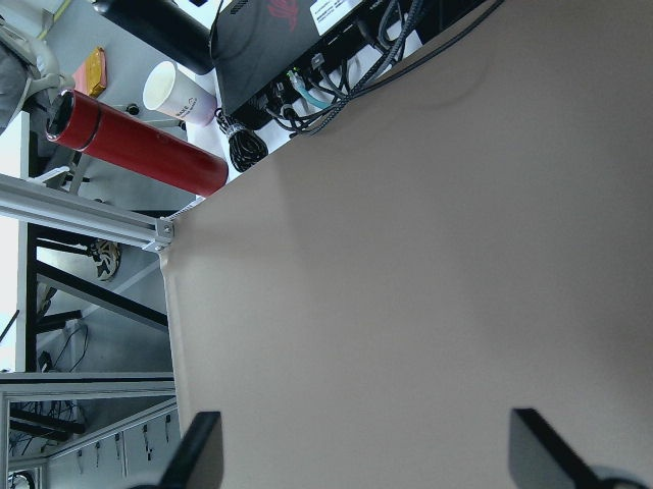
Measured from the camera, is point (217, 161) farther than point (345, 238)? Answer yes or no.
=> Yes
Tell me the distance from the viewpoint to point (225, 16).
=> 67.1 cm
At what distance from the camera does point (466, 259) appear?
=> 39.4 cm
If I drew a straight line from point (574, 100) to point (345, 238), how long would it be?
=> 23.3 cm
